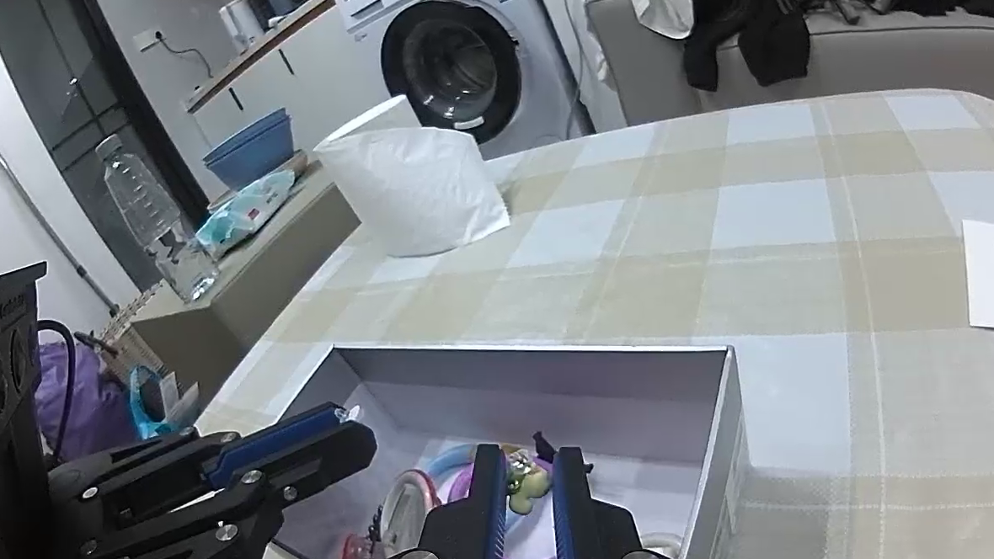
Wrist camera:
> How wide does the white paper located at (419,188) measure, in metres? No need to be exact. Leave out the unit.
0.12
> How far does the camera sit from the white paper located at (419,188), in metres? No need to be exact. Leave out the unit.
0.41
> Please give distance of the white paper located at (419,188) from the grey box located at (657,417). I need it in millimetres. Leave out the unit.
310
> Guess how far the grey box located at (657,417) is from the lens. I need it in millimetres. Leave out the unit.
173
